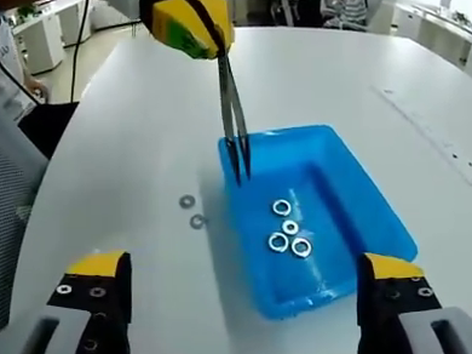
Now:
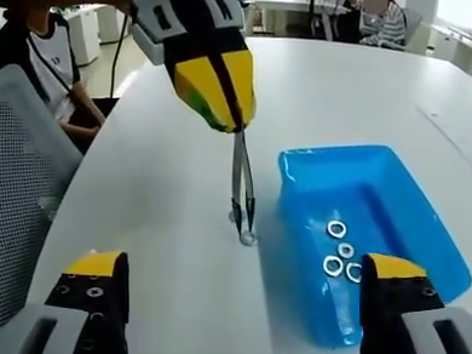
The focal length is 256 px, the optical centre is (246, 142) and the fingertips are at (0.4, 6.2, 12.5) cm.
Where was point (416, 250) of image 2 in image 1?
[363, 225]
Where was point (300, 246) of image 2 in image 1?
[245, 225]
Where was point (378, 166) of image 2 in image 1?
[319, 145]
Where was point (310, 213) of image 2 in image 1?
[254, 194]
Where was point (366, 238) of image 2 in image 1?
[311, 215]
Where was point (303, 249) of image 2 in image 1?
[248, 227]
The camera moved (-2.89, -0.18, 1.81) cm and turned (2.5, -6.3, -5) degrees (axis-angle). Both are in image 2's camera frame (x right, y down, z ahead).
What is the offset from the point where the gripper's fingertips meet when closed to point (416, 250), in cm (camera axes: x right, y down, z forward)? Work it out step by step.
Same point in image 1: (363, 225)
Lens distortion: too large to triangulate
Depth by eye ≈ 17.5 cm
Right of the camera ≈ 15.0 cm
Down from the camera ≈ 9.5 cm
Offset = (right, down, depth) - fingertips = (15.0, 9.5, 17.5) - (0.4, 6.2, 12.5) = (14.6, 3.3, 5.0) cm
Would closing now pinch that exact spot? no
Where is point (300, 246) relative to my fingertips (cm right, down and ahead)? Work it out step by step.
Same point in image 1: (245, 225)
Lens distortion: too large to triangulate
Depth by eye ≈ 17.6 cm
Right of the camera ≈ 4.0 cm
Down from the camera ≈ 7.7 cm
Offset = (right, down, depth) - fingertips = (4.0, 7.7, 17.6) - (0.4, 6.2, 12.5) = (3.6, 1.5, 5.1) cm
Would closing now pinch that exact spot? no
